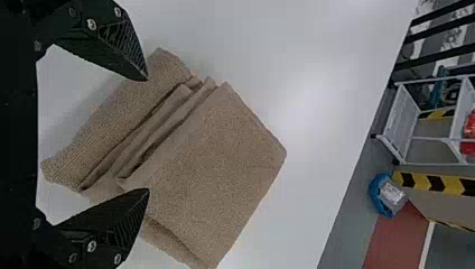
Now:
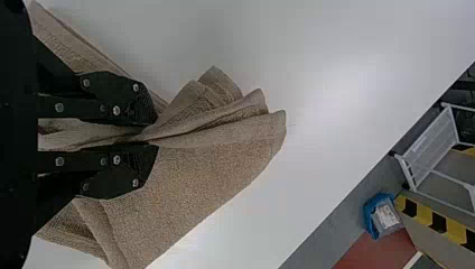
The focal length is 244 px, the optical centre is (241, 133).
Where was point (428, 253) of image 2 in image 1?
[438, 219]
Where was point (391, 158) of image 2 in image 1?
[374, 140]
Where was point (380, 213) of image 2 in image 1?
[385, 192]
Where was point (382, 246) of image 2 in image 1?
[398, 223]
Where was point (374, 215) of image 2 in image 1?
[381, 195]
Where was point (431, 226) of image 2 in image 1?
[431, 189]
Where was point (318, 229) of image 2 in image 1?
[338, 225]
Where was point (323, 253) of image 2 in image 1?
[351, 249]
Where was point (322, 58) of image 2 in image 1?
[323, 26]
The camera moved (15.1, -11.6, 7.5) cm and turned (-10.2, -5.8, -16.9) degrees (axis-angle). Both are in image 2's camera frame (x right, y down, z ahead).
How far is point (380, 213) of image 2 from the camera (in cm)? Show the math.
Match in image 1: (385, 192)
Lens distortion: small
Corrected for the turn = (385, 192) rotated by (10.2, 5.8, 16.9) degrees = (395, 194)
Disparity in y = 194 - 213 = -19 px
Pixels from centre = 194 - 133 = 61 px
Depth = (focal length × move down - pixels from centre × move ahead) / disparity = (244 × (-11.6) - 61 × 7.5) / (-19) = (-2830.4 - 457.5) / (-19) = -3287.9 / (-19) = 173.0 cm
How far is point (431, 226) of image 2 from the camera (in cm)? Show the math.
Match in image 1: (431, 189)
Lens distortion: small
Corrected for the turn = (431, 189) rotated by (10.2, 5.8, 16.9) degrees = (444, 206)
Disparity in y = 206 - 226 = -20 px
Pixels from centre = 206 - 133 = 73 px
Depth = (focal length × move down - pixels from centre × move ahead) / disparity = (244 × (-11.6) - 73 × 7.5) / (-20) = (-2830.4 - 547.5) / (-20) = -3377.9 / (-20) = 168.9 cm
